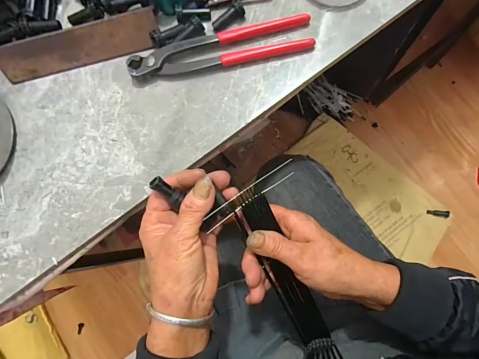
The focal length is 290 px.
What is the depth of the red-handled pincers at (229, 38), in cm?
31.9
